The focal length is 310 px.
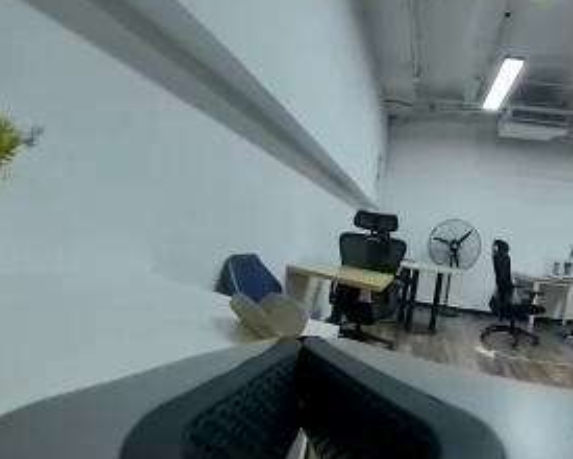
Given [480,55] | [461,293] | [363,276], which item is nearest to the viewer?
[363,276]

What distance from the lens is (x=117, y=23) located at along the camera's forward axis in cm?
68.1

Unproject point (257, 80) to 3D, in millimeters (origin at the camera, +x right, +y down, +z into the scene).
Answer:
(-113, -556, 1089)

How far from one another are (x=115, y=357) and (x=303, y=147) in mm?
1750

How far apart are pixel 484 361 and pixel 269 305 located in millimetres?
2981

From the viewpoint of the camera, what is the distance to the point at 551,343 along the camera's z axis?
3144 mm

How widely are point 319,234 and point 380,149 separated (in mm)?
2244

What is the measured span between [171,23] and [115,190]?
0.512 meters

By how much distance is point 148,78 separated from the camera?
0.831 m

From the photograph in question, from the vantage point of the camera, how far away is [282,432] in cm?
10.2

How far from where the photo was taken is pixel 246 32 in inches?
37.68

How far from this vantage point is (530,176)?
13.808ft

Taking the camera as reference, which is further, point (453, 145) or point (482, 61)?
point (453, 145)

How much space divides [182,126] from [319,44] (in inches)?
42.64

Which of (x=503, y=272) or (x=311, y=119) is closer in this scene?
(x=311, y=119)

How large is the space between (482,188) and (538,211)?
3.252ft

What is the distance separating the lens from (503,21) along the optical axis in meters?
2.572

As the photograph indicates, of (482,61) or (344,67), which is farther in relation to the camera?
(482,61)

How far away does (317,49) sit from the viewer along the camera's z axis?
159.7cm

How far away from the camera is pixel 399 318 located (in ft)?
12.427

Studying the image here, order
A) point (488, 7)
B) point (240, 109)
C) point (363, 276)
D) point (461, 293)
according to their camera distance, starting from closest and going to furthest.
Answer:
1. point (240, 109)
2. point (363, 276)
3. point (488, 7)
4. point (461, 293)

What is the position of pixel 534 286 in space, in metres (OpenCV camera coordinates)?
(3.382, 0.902, 3.687)

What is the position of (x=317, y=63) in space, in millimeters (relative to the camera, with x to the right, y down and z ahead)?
(178, -947, 1633)
